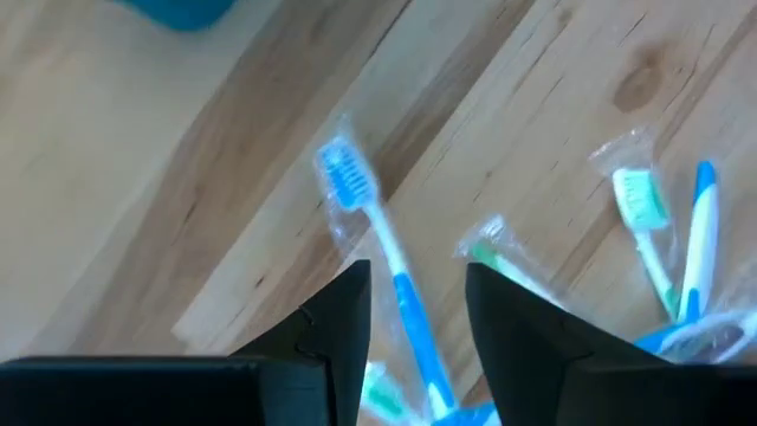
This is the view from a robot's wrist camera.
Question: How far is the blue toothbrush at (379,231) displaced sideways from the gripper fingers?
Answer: 1.1 cm to the left, approximately.

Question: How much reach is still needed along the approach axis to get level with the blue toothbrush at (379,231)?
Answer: 6.5 cm.

